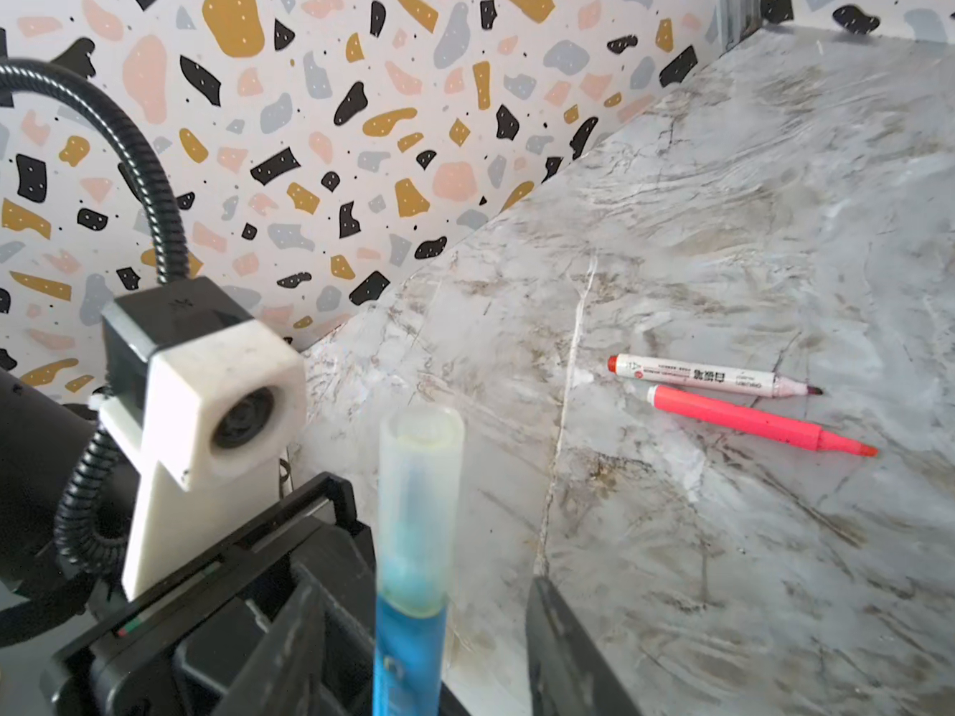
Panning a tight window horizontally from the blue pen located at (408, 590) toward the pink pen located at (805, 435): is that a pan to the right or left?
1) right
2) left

1

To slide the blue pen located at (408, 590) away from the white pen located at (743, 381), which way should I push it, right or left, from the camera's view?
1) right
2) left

2

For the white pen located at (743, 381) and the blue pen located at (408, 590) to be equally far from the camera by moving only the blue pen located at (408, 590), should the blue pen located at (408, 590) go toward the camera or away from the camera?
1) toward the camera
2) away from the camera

2

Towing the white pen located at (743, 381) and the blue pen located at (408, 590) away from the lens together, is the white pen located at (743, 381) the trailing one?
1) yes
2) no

2

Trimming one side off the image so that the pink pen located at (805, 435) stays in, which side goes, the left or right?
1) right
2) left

2

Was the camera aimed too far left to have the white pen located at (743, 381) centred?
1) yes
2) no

1

